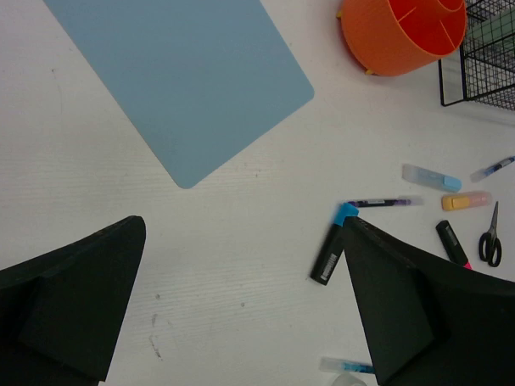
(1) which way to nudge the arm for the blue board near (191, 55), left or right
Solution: Left.
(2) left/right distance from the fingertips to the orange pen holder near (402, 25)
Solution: Right by 19.0 cm.
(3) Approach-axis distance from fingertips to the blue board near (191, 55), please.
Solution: 25.7 cm.
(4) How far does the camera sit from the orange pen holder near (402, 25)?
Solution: 41.0 cm.
